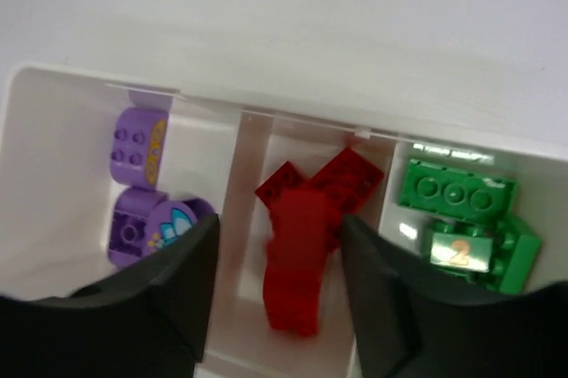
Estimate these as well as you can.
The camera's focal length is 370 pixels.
For alignment with the small purple plastic lego brick at 141,128, would you move the gripper left or right?
For the small purple plastic lego brick at 141,128, it's left.

From the wrist camera, does the green lego at 471,197 show up left or right of the gripper?
Confirmed: right.

What's the forward offset of the small purple plastic lego brick at 141,128 from the fingertips along the tool axis? Round it.
5 in in the pointing direction.

